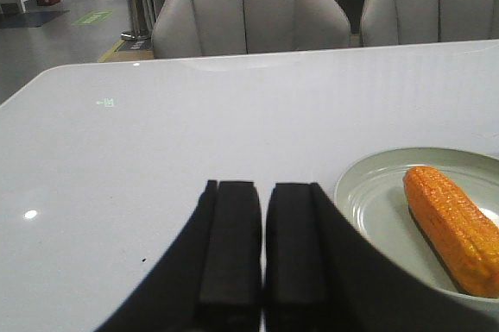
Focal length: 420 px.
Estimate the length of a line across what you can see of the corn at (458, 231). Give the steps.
Actual size ≈ 4.4 cm
Opposite edges: (437, 252), (480, 211)
Size in pixels = √((480 - 437)² + (252 - 211)²) = 59 px
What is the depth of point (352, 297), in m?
0.066
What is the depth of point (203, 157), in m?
0.498
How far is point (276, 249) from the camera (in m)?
0.088
